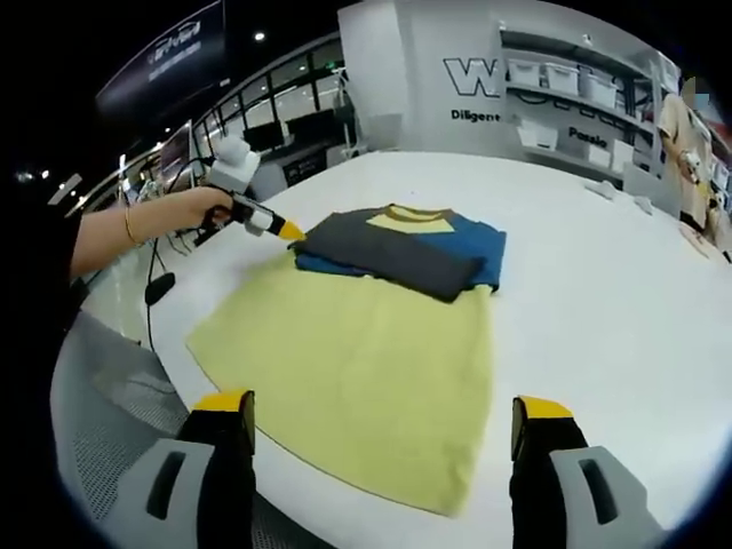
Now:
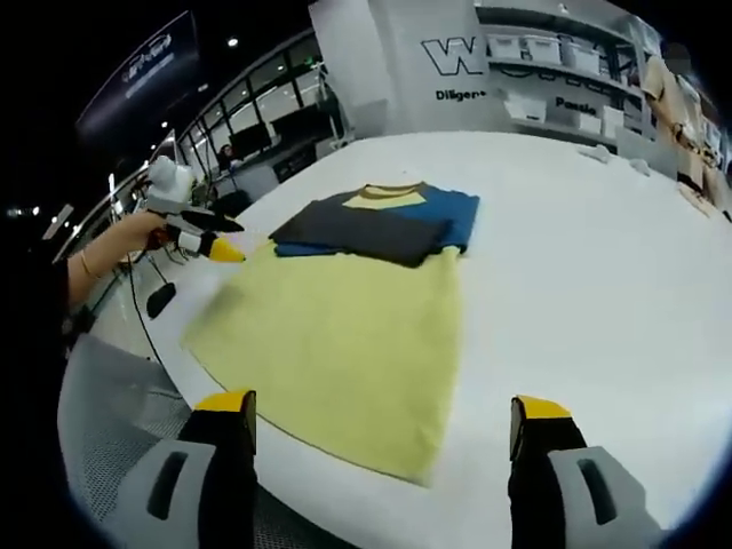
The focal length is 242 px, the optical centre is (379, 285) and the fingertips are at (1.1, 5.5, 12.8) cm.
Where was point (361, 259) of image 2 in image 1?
[391, 285]
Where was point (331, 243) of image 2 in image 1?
[358, 263]
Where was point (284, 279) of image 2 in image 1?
[303, 294]
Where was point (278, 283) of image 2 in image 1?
[297, 296]
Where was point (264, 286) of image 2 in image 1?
[281, 297]
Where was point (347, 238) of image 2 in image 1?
[376, 261]
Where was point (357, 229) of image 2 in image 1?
[387, 253]
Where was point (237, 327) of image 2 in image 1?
[244, 332]
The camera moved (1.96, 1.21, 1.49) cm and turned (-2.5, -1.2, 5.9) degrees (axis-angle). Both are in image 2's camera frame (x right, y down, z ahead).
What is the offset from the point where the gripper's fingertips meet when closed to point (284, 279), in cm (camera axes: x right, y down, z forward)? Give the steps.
Same point in image 1: (303, 294)
Lens distortion: too large to triangulate
Estimated depth ≈ 31.2 cm
Right of the camera ≈ -13.0 cm
Down from the camera ≈ -0.9 cm
Offset = (right, down, depth) − fingertips = (-13.0, -0.9, 31.2) − (1.1, 5.5, 12.8) = (-14.1, -6.4, 18.4) cm
Between the fingers? no
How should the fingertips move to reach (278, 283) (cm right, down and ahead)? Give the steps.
Same point in image 1: (297, 296)
Lens distortion: too large to triangulate
Estimated depth ≈ 30.9 cm
Right of the camera ≈ -13.8 cm
Down from the camera ≈ -0.4 cm
Offset = (right, down, depth) − fingertips = (-13.8, -0.4, 30.9) − (1.1, 5.5, 12.8) = (-14.9, -5.9, 18.1) cm
Between the fingers? no
